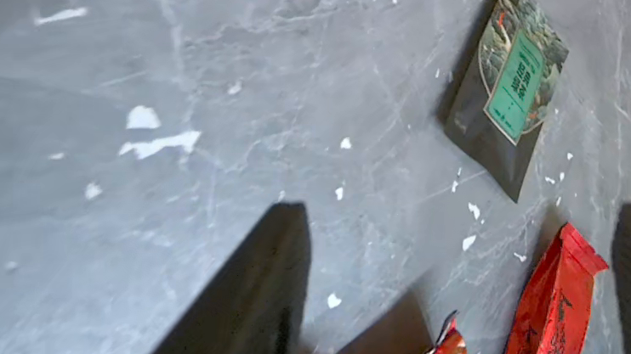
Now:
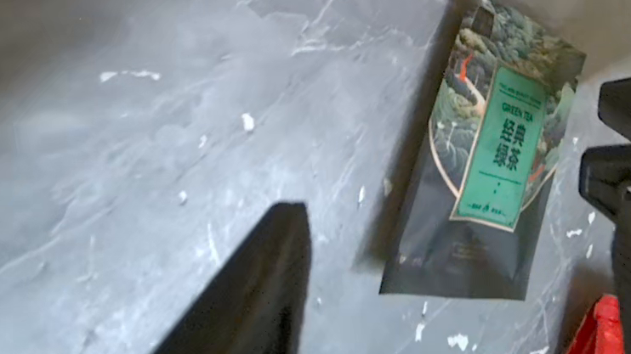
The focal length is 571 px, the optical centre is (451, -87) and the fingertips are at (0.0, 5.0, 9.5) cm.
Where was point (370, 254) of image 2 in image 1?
[437, 114]
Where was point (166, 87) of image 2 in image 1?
out of view
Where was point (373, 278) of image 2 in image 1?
[437, 131]
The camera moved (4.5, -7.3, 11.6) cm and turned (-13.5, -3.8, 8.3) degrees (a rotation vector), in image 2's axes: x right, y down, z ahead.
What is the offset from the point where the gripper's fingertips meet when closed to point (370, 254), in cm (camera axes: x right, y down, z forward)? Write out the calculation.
In image 1: (437, 114)
Lens distortion: small
With the camera's turn undone = (437, 114) rotated by (13.5, 3.8, -8.3) degrees = (493, -30)
Disparity in y = -30 - 254 = -284 px
Pixels from centre = -30 - (-87) = 57 px
Depth = (focal length · move down - pixels from centre · move ahead) / disparity = (571 · (-7.3) - 57 · 11.6) / (-284) = (-4168.3 - 661.2) / (-284) = -4829.5 / (-284) = 17.0 cm
Right of the camera ≈ -2.4 cm
Down from the camera ≈ 9.6 cm
From the fingertips = (right, down, depth) - fingertips = (-2.4, 9.6, 17.0) - (0.0, 5.0, 9.5) = (-2.4, 4.6, 7.5) cm
Between the fingers? no
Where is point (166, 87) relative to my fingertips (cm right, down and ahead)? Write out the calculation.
In image 1: out of view, so can't triangulate
Depth ≈ 13.3 cm
Right of the camera ≈ -6.7 cm
Down from the camera ≈ 3.8 cm
From the fingertips = (right, down, depth) - fingertips = (-6.7, 3.8, 13.3) - (0.0, 5.0, 9.5) = (-6.7, -1.2, 3.8) cm
Between the fingers? no
